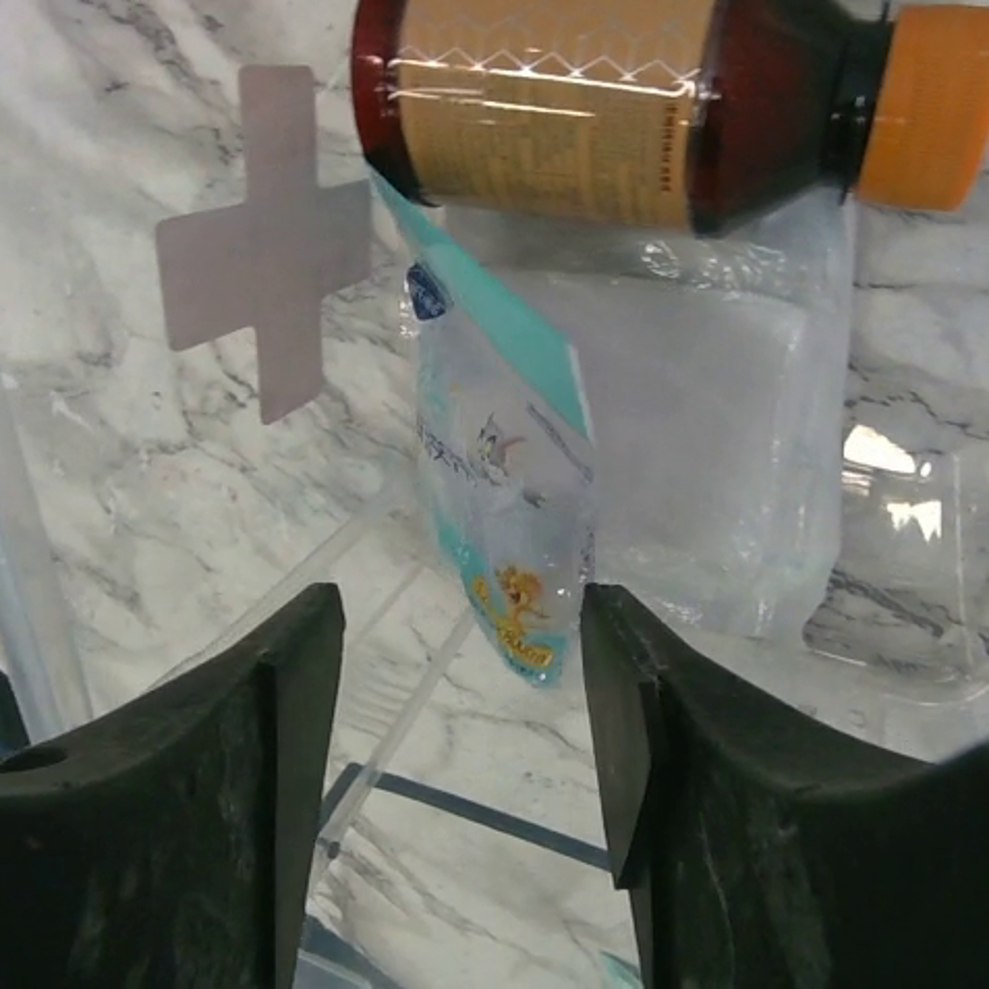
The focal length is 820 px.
Write the position of the blue-patterned packet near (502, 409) relative to the camera as x, y, z, in cm, using the axes x right, y up, z backward. -> (0.1, 1.5, -14.1)
